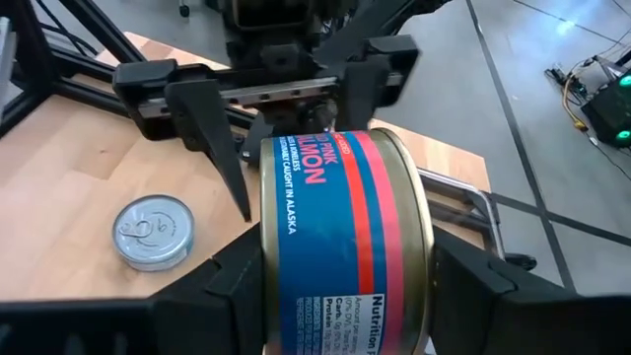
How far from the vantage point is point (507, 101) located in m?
2.745

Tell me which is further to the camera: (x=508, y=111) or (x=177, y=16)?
(x=508, y=111)

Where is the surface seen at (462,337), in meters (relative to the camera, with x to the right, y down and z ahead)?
(0.033, 0.036, 0.071)

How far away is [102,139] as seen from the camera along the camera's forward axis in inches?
17.84

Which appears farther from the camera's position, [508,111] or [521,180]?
[508,111]

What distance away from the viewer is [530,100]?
2.883 m

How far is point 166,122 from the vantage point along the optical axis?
0.614 feet

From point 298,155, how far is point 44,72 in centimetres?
52.5

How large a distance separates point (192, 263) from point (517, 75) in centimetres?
364.2

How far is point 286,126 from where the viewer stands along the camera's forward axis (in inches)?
8.82

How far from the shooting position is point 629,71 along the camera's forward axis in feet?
9.113

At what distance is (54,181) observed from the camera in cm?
39.9

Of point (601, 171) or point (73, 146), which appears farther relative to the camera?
point (601, 171)

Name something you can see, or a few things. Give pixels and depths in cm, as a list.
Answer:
- salmon can [339,242]: 8.1 cm

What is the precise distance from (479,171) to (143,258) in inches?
24.57

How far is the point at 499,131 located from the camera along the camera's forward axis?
242.5cm

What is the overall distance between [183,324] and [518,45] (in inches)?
176.90

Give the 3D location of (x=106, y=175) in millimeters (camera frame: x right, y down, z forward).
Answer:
(-277, -3, 424)
